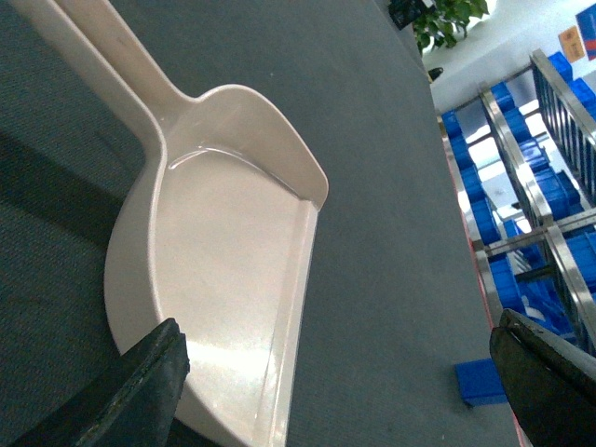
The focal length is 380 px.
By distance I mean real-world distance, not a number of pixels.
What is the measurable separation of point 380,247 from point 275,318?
9.87 inches

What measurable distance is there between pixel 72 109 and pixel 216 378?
7.06 inches

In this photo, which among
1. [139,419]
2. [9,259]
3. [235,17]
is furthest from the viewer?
[235,17]

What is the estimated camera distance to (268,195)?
0.321 meters

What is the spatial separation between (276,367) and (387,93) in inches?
28.44

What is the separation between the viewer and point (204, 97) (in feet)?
0.658

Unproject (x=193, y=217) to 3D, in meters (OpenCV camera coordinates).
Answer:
(-0.075, -0.011, 0.247)

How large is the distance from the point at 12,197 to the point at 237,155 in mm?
156

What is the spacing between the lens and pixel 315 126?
46.7 cm

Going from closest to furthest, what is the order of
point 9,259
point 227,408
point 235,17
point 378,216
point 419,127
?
point 9,259 → point 227,408 → point 235,17 → point 378,216 → point 419,127

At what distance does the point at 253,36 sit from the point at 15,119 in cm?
29.8

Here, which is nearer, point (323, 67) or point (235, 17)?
point (235, 17)

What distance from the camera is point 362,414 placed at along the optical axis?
0.332 metres

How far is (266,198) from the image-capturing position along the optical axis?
31.7cm

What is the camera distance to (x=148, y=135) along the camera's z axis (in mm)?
166

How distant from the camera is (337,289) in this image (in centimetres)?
37.2

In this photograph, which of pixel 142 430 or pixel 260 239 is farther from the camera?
pixel 260 239

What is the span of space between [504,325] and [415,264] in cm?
49.7

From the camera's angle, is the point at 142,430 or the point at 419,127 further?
the point at 419,127

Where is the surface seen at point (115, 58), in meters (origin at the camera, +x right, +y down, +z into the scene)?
(-0.079, -0.073, 0.153)

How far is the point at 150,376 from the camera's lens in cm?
7.9

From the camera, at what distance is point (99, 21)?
0.140 metres

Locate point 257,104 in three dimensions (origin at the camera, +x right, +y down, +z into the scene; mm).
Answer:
(-35, -90, 261)
